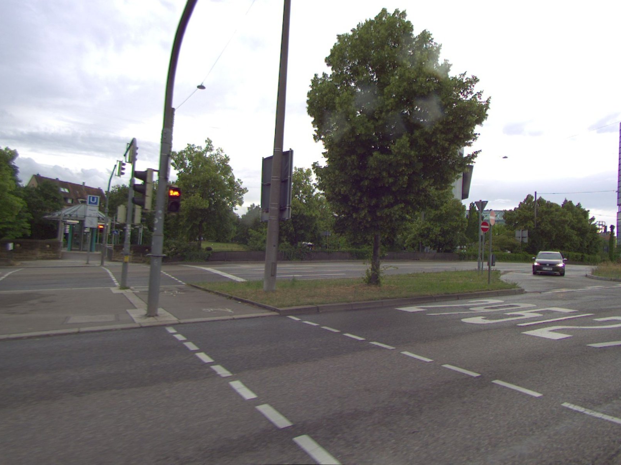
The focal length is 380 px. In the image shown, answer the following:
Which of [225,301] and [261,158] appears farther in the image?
[261,158]

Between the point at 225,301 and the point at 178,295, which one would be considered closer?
the point at 225,301

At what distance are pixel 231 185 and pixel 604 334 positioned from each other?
93.6 feet

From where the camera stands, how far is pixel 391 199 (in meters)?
12.4

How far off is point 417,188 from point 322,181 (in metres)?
3.50

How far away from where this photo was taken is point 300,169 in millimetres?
37016

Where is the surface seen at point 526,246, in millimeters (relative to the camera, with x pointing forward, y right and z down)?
(60497, 33964, 2100)

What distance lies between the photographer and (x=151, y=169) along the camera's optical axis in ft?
26.7

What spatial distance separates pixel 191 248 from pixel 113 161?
33.0 feet

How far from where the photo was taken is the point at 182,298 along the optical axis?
11.2m

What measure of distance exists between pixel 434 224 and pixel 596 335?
39506mm

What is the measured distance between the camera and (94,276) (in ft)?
55.9

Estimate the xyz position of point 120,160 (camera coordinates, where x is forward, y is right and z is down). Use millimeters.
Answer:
(22342, -11185, -4082)

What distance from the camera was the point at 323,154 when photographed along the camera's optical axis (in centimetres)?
1392

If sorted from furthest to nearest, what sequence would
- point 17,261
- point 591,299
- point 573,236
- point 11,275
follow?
point 573,236 > point 17,261 > point 11,275 > point 591,299

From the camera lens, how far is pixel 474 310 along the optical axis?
9.26 metres

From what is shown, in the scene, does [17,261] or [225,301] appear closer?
[225,301]

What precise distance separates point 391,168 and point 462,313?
5005 mm

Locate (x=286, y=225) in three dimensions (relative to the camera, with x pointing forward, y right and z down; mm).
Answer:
(33994, -2163, -620)

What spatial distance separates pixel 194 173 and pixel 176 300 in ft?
71.9

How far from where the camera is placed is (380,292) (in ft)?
37.8

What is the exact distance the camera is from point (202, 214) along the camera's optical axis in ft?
99.7

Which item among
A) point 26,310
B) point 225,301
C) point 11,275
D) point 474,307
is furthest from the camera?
point 11,275
